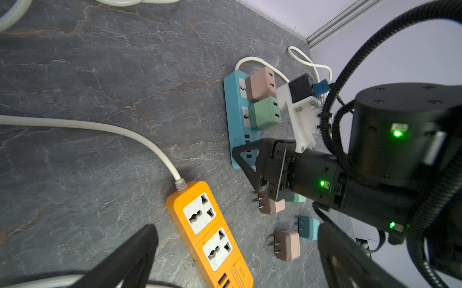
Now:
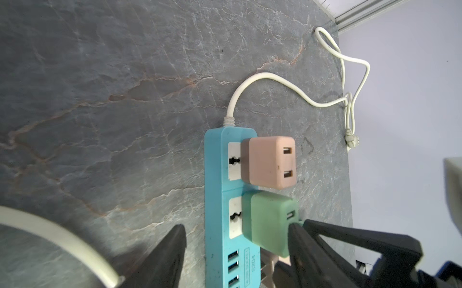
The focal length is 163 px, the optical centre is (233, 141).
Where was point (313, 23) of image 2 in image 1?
[286, 44]
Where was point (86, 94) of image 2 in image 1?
[159, 87]
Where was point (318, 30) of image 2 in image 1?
[290, 48]
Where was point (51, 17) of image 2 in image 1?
[145, 54]
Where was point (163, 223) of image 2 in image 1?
[198, 159]
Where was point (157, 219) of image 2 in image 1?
[195, 156]
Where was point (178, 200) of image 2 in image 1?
[205, 147]
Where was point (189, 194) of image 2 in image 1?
[211, 146]
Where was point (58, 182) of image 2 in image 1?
[151, 127]
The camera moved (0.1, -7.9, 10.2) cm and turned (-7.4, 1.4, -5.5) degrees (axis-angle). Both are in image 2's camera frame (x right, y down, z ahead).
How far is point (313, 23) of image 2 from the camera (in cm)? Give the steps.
Same point in image 1: (286, 44)
Lens distortion: small, but non-square pixels can throw off triangulation
Estimated depth ~ 35.3 cm
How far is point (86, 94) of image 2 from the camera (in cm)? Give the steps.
Same point in image 1: (159, 87)
Lens distortion: small
Without the rotation = (159, 87) rotated by (7.4, -1.4, 5.5) degrees = (157, 54)
Shift in x = 157 - 86 = 71 px
Pixels from centre = 157 - 233 = -76 px
Depth = (focal length * move right - pixels from centre * move ahead) / shift = (163 * 0.1 - (-76) * 10.2) / 71 = (16.3 - (-775.2)) / 71 = 791.5 / 71 = 11.1 cm
